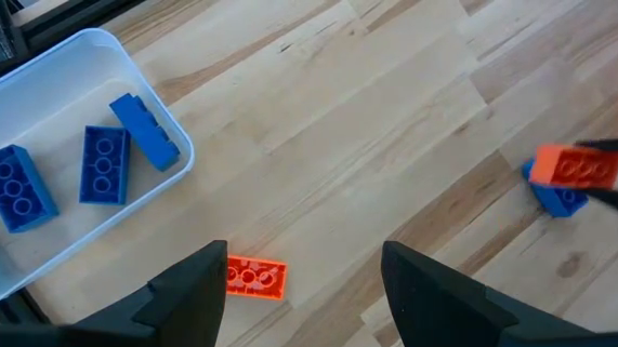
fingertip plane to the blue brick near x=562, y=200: 9.5 inches
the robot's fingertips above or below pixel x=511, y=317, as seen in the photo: above
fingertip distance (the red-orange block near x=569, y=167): 11.5 inches
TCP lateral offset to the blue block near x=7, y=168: left by 9.0 inches
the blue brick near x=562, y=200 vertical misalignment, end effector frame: down by 2.8 inches
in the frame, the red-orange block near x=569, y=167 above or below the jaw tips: above
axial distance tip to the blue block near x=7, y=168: 6.8 inches
